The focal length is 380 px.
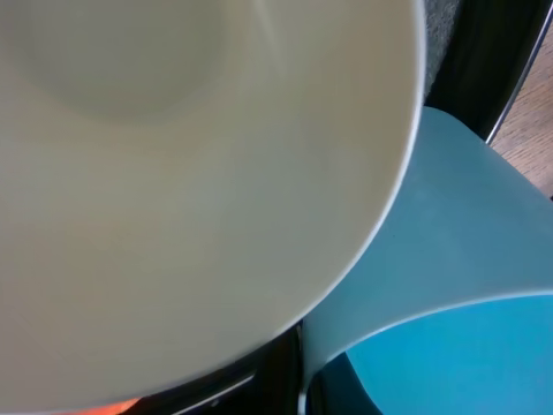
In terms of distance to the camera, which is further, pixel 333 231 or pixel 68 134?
pixel 68 134

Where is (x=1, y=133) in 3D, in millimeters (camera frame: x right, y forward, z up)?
(-75, 108, 20)

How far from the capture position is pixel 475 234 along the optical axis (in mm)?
74

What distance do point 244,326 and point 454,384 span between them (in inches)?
3.49

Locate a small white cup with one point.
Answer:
(148, 150)

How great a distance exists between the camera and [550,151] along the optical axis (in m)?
0.18

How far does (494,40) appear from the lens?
0.12m

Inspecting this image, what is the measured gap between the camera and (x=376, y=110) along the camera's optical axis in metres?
0.05

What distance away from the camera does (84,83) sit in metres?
0.11

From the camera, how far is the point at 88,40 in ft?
0.34

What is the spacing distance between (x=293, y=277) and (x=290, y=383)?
0.74 inches

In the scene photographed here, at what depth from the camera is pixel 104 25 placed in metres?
0.10

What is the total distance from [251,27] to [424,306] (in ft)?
0.28

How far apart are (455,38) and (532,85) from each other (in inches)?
2.25

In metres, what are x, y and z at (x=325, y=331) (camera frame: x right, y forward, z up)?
(0.010, 0.072, -0.024)

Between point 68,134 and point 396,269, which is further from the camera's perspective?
point 68,134

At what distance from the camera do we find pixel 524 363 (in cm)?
10.6

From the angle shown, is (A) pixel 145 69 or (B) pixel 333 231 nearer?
(B) pixel 333 231
